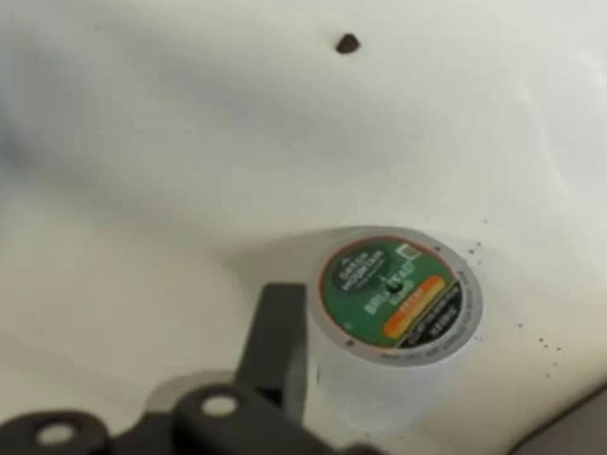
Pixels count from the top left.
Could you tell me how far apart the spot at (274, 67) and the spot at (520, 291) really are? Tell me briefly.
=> Around 11.1 cm, point to point.
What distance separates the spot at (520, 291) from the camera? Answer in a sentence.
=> It's about 28.7 cm away.
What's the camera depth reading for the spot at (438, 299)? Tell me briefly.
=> 24.8 cm.
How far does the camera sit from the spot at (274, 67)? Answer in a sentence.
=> I'd say 23.8 cm.
